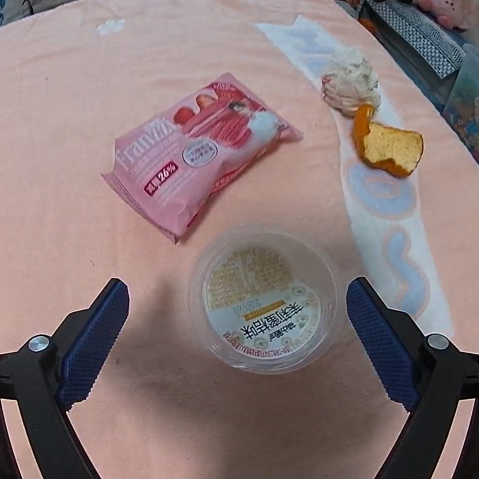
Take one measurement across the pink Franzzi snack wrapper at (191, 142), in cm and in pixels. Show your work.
Physical size ≈ 6.0 cm
Opposite edges: (165, 110), (226, 185)
Apparent size = √((226 − 165)² + (185 − 110)²) = 97 px
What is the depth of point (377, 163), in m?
0.201
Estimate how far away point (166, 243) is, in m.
0.168
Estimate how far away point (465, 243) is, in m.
0.180
